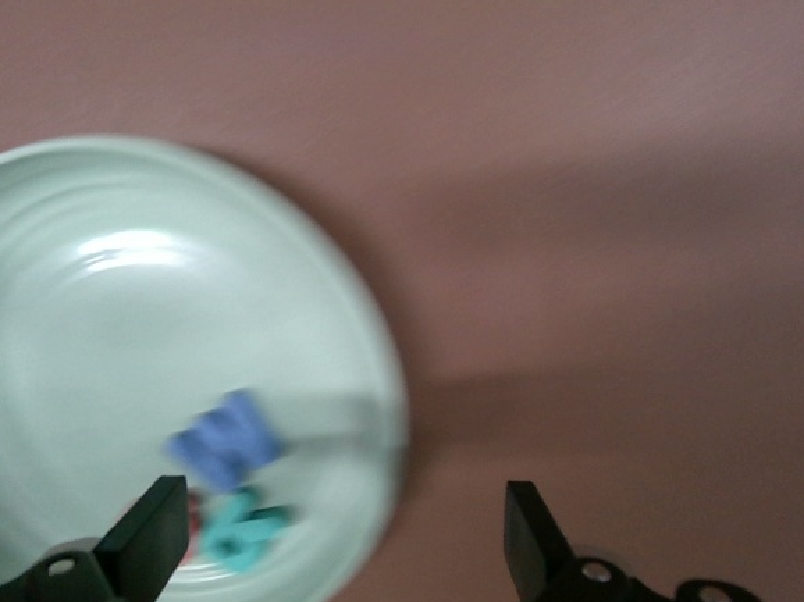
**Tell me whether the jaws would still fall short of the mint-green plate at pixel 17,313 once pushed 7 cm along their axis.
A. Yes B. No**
B

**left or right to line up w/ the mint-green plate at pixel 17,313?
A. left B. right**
A

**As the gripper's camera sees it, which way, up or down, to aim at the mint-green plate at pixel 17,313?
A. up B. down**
A

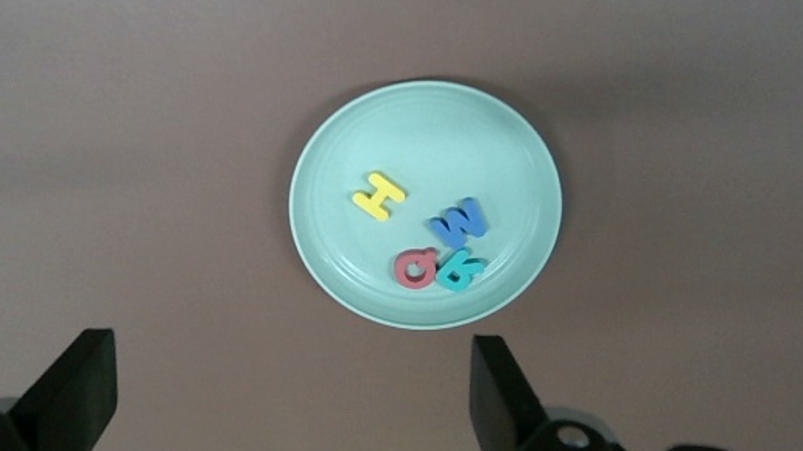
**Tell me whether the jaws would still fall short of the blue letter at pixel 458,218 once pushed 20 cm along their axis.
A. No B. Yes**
B

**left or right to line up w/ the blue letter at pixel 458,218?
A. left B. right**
B

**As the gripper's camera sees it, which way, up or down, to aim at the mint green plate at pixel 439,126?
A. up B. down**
A

